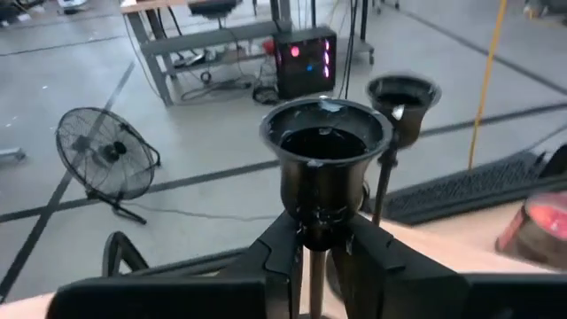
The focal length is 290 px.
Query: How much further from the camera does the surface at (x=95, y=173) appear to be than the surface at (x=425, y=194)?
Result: 0.59 metres
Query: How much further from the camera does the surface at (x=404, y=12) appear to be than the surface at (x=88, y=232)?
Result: 2.48 metres
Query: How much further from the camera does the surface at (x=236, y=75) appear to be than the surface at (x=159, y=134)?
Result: 0.65 metres
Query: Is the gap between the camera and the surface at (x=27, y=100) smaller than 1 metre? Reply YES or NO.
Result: NO
